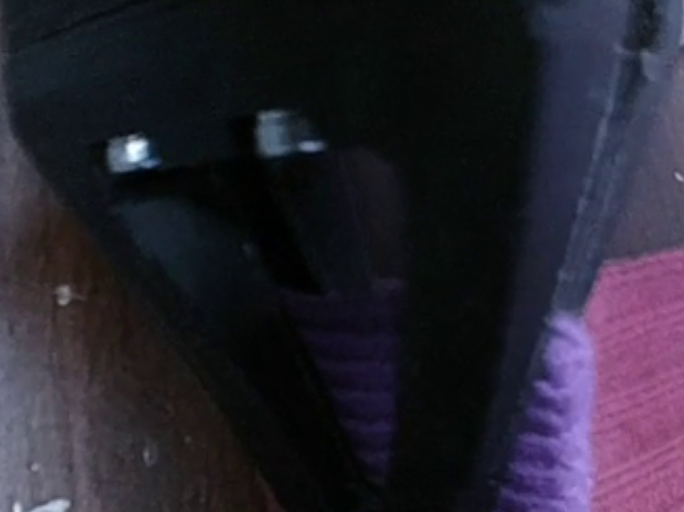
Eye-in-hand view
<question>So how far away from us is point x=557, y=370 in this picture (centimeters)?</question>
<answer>7.1</answer>
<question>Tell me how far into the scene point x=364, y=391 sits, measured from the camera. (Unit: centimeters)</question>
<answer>8.3</answer>
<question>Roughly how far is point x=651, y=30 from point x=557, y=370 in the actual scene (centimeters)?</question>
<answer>3.6</answer>
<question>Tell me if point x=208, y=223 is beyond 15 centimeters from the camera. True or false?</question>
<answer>false</answer>
